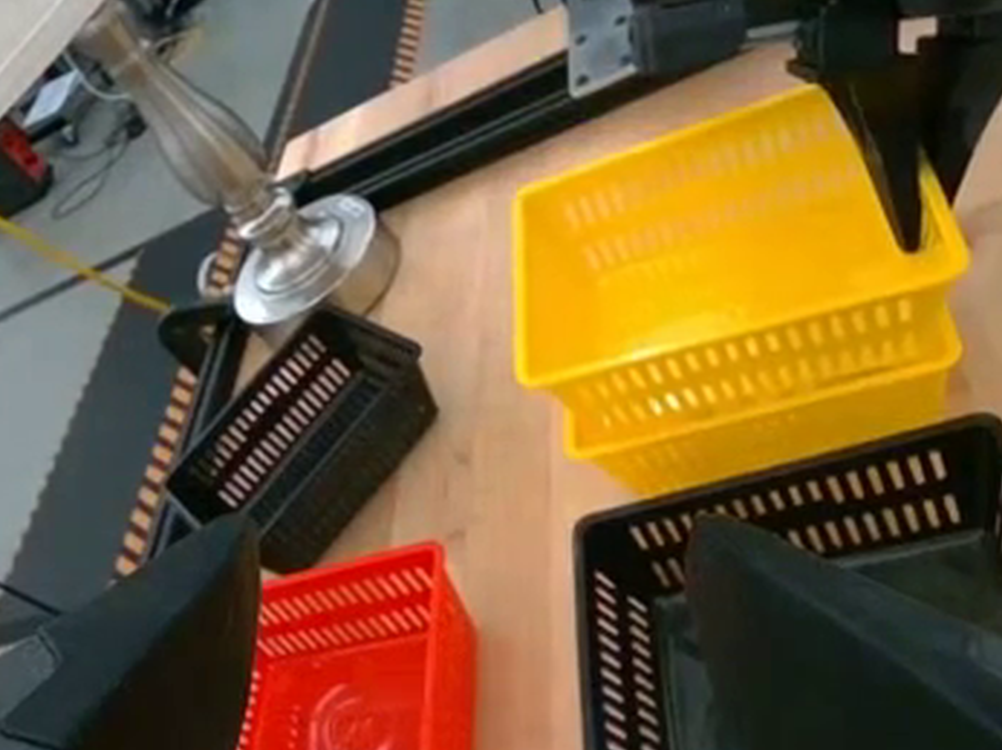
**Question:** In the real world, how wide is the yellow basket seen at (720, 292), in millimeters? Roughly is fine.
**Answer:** I'd estimate 156 millimetres.

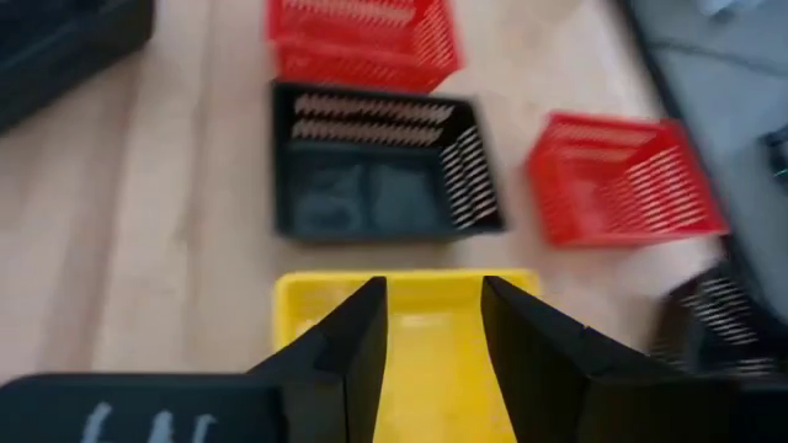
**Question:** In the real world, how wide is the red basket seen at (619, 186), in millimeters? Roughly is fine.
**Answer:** I'd estimate 157 millimetres.

